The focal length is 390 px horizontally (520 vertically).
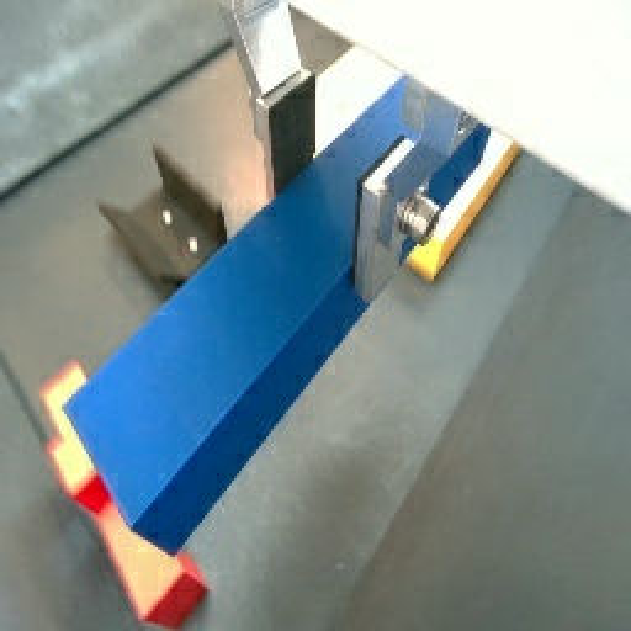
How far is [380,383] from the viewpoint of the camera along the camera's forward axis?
1.200 ft

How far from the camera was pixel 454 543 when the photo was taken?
25.4cm

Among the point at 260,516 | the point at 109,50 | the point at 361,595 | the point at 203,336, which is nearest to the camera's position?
the point at 203,336

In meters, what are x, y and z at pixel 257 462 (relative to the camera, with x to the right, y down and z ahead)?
(-0.045, 0.098, 0.342)

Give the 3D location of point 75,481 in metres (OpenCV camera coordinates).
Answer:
(-0.141, 0.076, 0.230)

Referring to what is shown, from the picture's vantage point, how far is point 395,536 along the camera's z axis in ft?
0.952

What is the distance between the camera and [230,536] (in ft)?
1.016

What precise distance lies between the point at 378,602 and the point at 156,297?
30.9 centimetres

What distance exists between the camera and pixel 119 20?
1.820 ft

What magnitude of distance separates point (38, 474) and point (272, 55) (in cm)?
33.9

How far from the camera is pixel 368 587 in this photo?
275 millimetres

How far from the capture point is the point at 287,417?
364 millimetres

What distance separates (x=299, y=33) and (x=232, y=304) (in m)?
0.646

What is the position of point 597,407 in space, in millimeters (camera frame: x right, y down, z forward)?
(193, 46, 254)

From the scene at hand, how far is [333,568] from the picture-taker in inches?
11.72

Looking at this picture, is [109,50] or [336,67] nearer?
[336,67]

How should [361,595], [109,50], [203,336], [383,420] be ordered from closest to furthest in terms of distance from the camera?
[203,336] → [361,595] → [383,420] → [109,50]

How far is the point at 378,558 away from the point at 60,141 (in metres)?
0.549

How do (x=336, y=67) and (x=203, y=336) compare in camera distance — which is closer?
(x=203, y=336)

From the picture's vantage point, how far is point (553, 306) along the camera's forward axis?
0.352 m

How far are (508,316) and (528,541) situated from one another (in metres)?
0.206

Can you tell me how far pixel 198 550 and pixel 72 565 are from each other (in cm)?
9.6

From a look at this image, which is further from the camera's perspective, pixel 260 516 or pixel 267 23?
pixel 260 516
